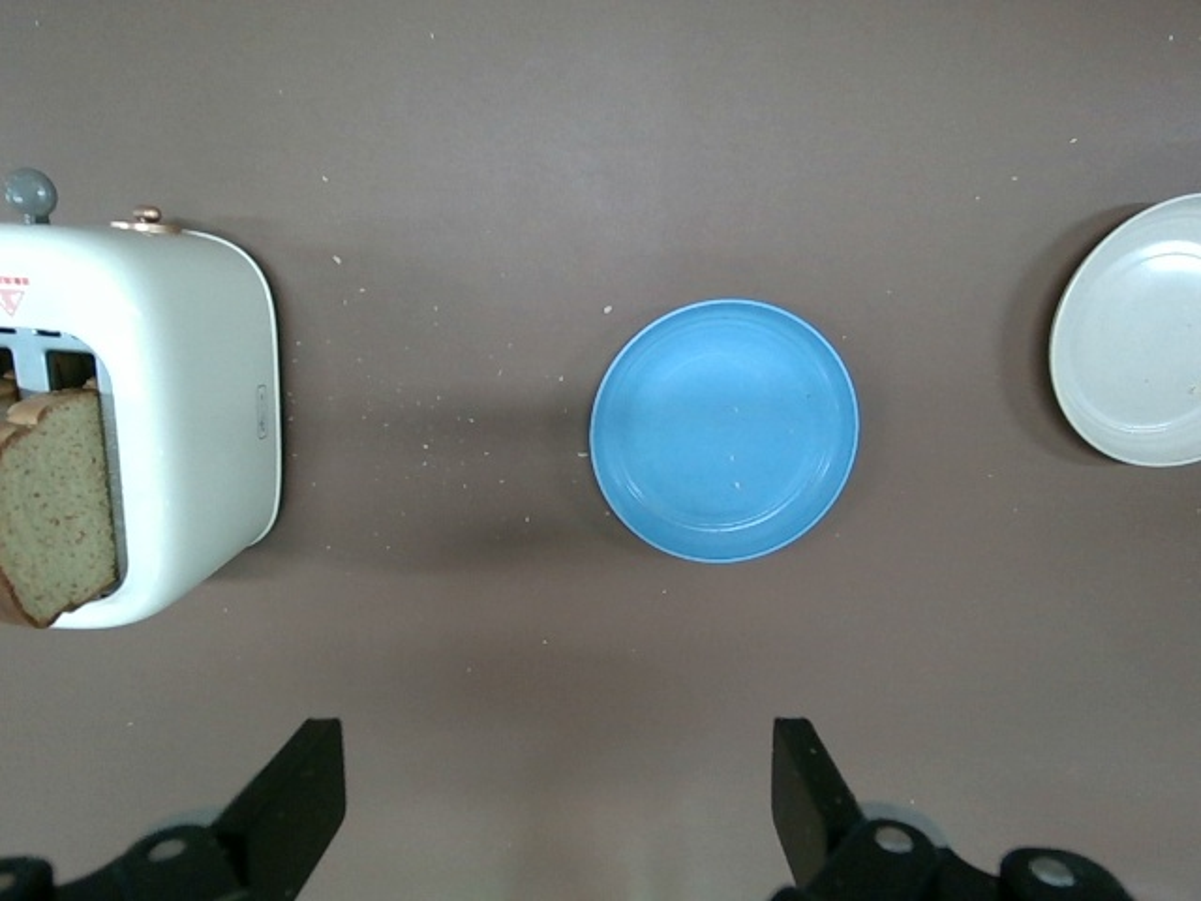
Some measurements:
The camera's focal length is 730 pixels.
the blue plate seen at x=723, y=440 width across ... 0.199 meters
